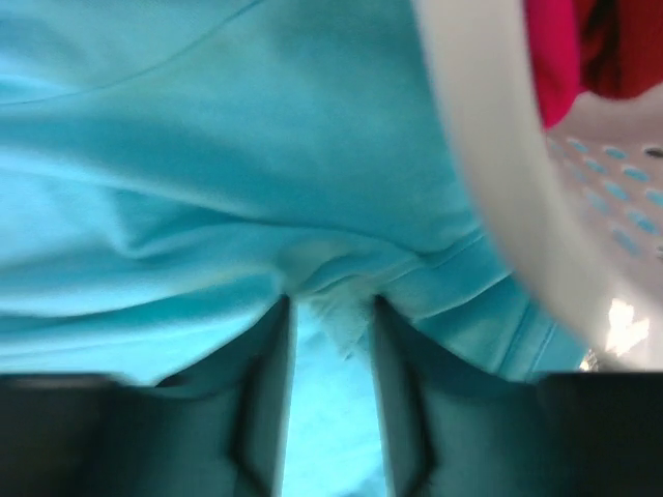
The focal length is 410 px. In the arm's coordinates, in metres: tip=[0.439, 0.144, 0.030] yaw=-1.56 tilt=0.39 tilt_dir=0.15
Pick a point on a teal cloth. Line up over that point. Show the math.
Teal cloth: pixel (210, 157)
Going straight down, the gripper lands at: (331, 301)
Error right in the picture ≈ -0.037 m
Error up in the picture ≈ 0.054 m
Picture right, in the arm's axes = (cos(yaw), sin(yaw)) = (cos(-1.56), sin(-1.56)) = (0.011, -1.000)
Picture up, in the arm's axes = (-sin(yaw), cos(yaw)) = (1.000, 0.011)
Move = error right * picture right + error up * picture up = -0.037 * (0.011, -1.000) + 0.054 * (1.000, 0.011) = (0.054, 0.038) m
Target = tip + move = (0.439, 0.144) + (0.054, 0.038) = (0.493, 0.182) m
Length of the move = sqrt(0.054^2 + 0.038^2) = 0.066 m
Already lined up (within 0.02 m)? 0.066 >= 0.02, so no
